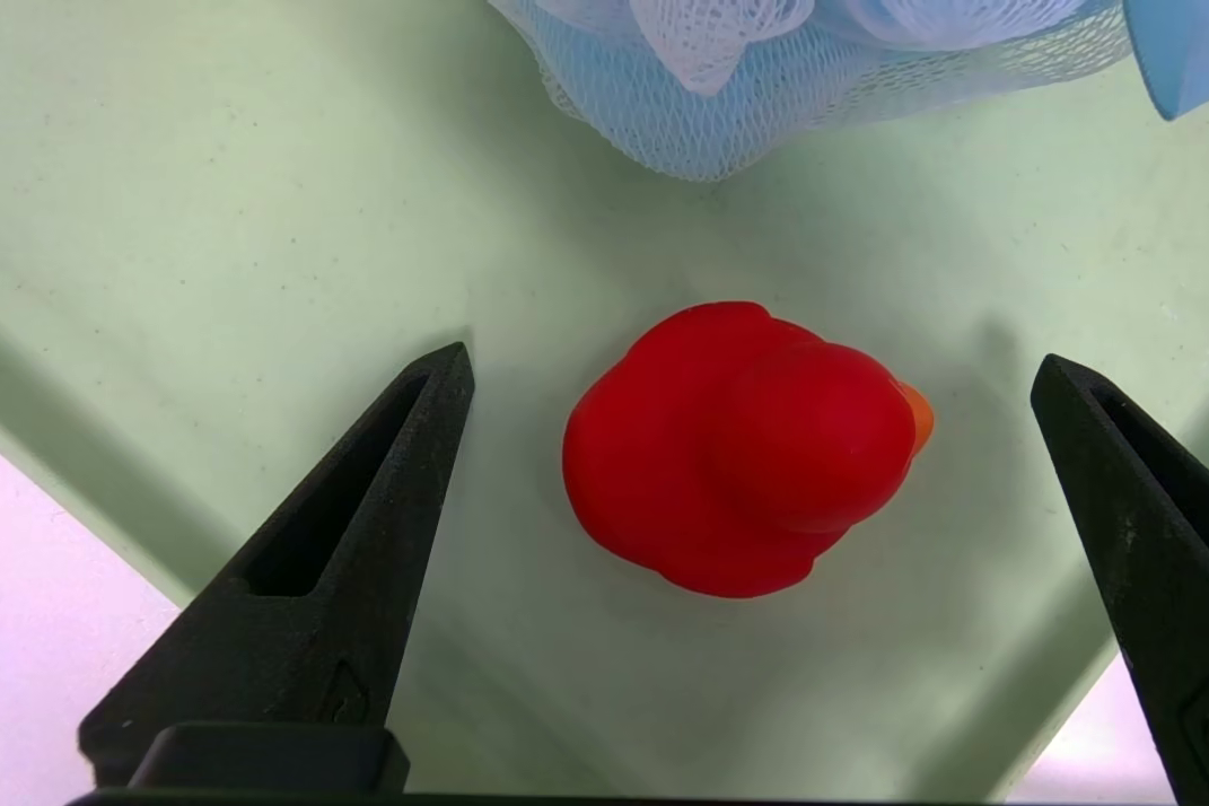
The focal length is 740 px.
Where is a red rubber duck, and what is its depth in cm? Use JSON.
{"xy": [739, 446], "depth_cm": 10.1}
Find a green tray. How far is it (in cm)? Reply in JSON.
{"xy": [185, 226], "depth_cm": 12.2}
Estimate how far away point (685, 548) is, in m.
0.111
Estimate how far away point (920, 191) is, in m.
0.140
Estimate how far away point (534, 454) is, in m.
0.128
